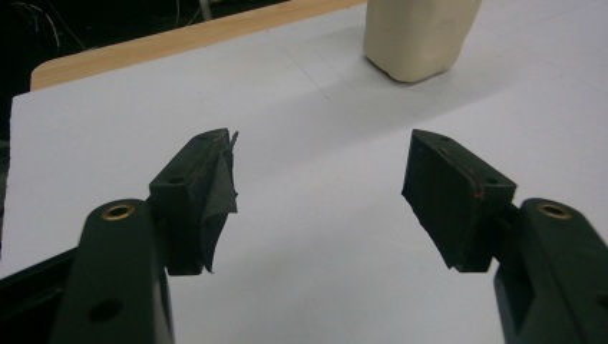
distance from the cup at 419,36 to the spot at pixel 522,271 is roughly 10 inches
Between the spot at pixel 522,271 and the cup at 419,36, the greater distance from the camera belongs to the cup at 419,36.
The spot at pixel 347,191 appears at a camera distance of 9 inches.
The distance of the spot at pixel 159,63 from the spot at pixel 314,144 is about 8 inches.
